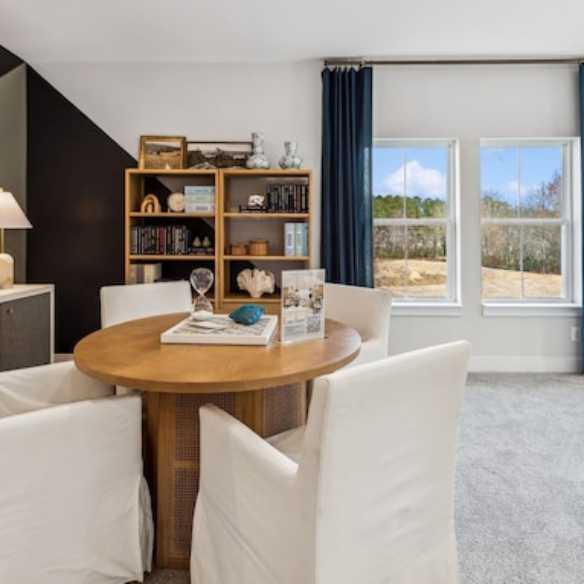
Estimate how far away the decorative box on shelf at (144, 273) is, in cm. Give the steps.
Opposite edges: (128, 273), (161, 273)
Actual size ~ 26.8 cm
Apparent size = 161 - 128 = 33 px
Focal length ~ 410 px
Depth = focal length * actual size / apparent size = 410 * 26.8 / 33 = 333.0 cm
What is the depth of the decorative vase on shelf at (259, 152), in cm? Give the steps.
Opposite edges: (257, 132), (257, 169)
Actual size ~ 29.8 cm
Apparent size = 169 - 132 = 37 px
Depth = focal length * actual size / apparent size = 410 * 29.8 / 37 = 330.2 cm
